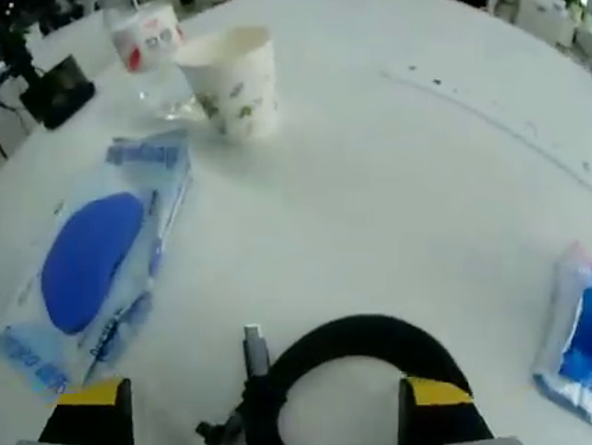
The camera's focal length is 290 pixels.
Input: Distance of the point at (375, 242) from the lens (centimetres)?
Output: 16.7 centimetres.
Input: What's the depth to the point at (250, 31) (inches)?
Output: Its depth is about 7.3 inches.
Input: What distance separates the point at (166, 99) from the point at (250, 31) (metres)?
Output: It comes to 0.107 metres.
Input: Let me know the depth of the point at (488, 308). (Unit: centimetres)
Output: About 13.8 centimetres from the camera.
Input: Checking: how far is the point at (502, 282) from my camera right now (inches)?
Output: Around 5.7 inches.
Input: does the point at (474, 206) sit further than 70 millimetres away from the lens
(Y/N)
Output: Y
